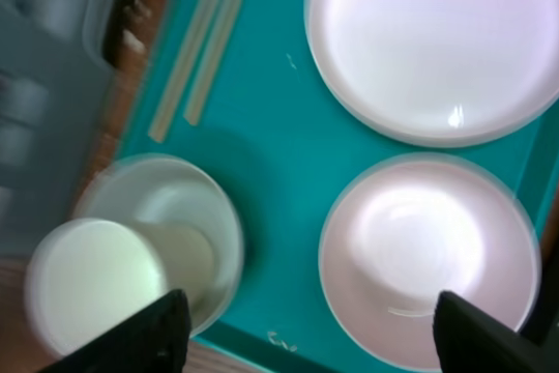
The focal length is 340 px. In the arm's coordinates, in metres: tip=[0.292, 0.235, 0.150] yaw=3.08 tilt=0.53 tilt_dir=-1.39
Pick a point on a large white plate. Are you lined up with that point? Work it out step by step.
Large white plate: at (445, 70)
Spot straight below the gripper: (337, 256)
Gap right in the picture ≈ 0.075 m
Gap up in the picture ≈ 0.128 m
Picture right, in the arm's axes = (cos(yaw), sin(yaw)) = (cos(3.08), sin(3.08)) = (-0.998, 0.062)
Picture up, in the arm's axes = (-sin(yaw), cos(yaw)) = (-0.062, -0.998)
Move = gap right × picture right + gap up × picture up = 0.075 × (-0.998, 0.062) + 0.128 × (-0.062, -0.998) = (-0.083, -0.123) m
New position = tip + move = (0.292, 0.235) + (-0.083, -0.123) = (0.209, 0.112) m
Distance to move = √((-0.083)² + (-0.123)²) = 0.148 m
Lined up (within 0.02 m)? 0.148 ≥ 0.02, so no
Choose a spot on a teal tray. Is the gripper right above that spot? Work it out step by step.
Teal tray: at (277, 141)
Spot straight below the gripper: (337, 256)
Gap right in the picture ≈ -0.048 m
Gap up in the picture ≈ 0.081 m
Picture right, in the arm's axes = (cos(yaw), sin(yaw)) = (cos(3.08), sin(3.08)) = (-0.998, 0.062)
Picture up, in the arm's axes = (-sin(yaw), cos(yaw)) = (-0.062, -0.998)
Move = gap right × picture right + gap up × picture up = -0.048 × (-0.998, 0.062) + 0.081 × (-0.062, -0.998) = (0.043, -0.084) m
New position = tip + move = (0.292, 0.235) + (0.043, -0.084) = (0.335, 0.151) m
Distance to move = √(0.043² + (-0.084)²) = 0.094 m
Lined up (within 0.02 m)? 0.094 ≥ 0.02, so no
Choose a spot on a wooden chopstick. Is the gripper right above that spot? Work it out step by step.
Wooden chopstick: at (221, 35)
Spot straight below the gripper: (337, 256)
Gap right in the picture ≈ -0.097 m
Gap up in the picture ≈ 0.169 m
Picture right, in the arm's axes = (cos(yaw), sin(yaw)) = (cos(3.08), sin(3.08)) = (-0.998, 0.062)
Picture up, in the arm's axes = (-sin(yaw), cos(yaw)) = (-0.062, -0.998)
Move = gap right × picture right + gap up × picture up = -0.097 × (-0.998, 0.062) + 0.169 × (-0.062, -0.998) = (0.086, -0.175) m
New position = tip + move = (0.292, 0.235) + (0.086, -0.175) = (0.378, 0.060) m
Distance to move = √(0.086² + (-0.175)²) = 0.195 m
Lined up (within 0.02 m)? 0.195 ≥ 0.02, so no
